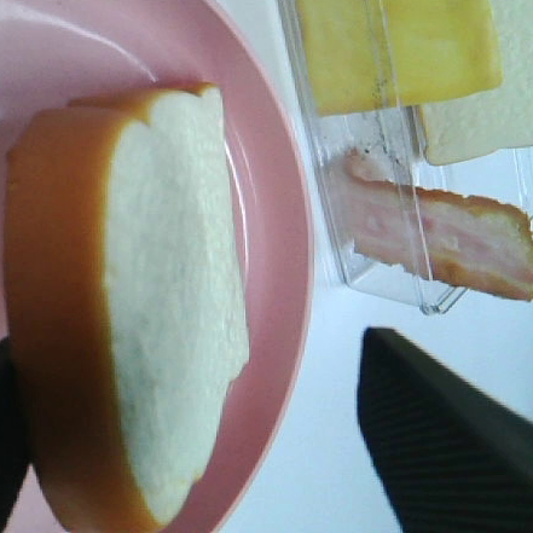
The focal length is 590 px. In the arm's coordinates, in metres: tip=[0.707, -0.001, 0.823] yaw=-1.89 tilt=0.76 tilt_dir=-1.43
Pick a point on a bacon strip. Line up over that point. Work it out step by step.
Bacon strip: at (480, 243)
Where the gripper would land: (7, 304)
Offset right in the picture: about 0.167 m
Offset up in the picture: about 0.017 m
Picture right, in the arm's axes = (cos(yaw), sin(yaw)) = (cos(-1.89), sin(-1.89)) = (-0.314, -0.949)
Picture up, in the arm's axes = (-sin(yaw), cos(yaw)) = (0.949, -0.314)
Move = offset right * picture right + offset up * picture up = 0.167 * (-0.314, -0.949) + 0.017 * (0.949, -0.314) = (-0.036, -0.164) m
New position = tip + move = (0.707, -0.001) + (-0.036, -0.164) = (0.671, -0.165) m
Distance to move = sqrt((-0.036)^2 + (-0.164)^2) = 0.168 m
Lined up before moving (within 0.02 m)? 0.168 >= 0.02, so no
